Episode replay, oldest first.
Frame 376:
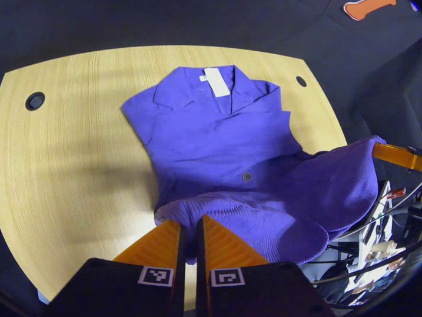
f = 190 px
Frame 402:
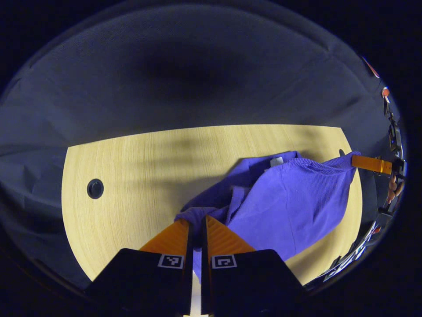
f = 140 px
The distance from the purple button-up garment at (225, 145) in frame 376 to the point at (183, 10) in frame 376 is 0.37 meters.
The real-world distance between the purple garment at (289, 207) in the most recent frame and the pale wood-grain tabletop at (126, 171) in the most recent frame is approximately 0.38 meters.
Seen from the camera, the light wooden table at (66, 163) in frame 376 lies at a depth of 0.28 meters.
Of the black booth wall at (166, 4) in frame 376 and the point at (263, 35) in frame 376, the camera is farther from the point at (263, 35) in frame 376.
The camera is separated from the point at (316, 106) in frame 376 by 0.61 meters.
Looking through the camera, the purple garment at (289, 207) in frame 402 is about 0.27 meters away.
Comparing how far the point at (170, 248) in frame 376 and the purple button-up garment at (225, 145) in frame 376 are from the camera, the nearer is the point at (170, 248) in frame 376.
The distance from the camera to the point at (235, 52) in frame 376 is 0.52 meters.
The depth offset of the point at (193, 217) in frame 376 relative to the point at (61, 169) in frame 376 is -0.13 meters.
